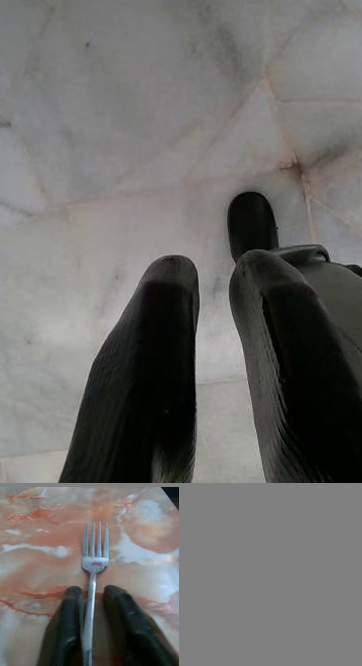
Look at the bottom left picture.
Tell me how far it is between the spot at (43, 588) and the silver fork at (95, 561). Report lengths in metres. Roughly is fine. 0.05 metres
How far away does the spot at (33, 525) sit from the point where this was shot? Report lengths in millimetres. 167 millimetres
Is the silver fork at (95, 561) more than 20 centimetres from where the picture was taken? No
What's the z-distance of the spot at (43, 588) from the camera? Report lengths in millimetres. 112 millimetres
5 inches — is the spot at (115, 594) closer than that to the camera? Yes
